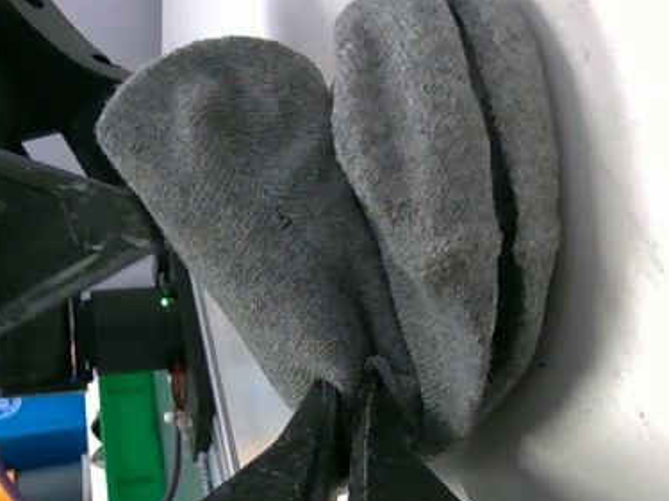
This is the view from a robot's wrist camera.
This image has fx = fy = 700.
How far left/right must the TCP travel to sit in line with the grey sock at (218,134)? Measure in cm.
2.6 cm left.

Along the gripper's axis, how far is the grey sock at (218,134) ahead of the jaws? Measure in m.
Approx. 0.031 m.

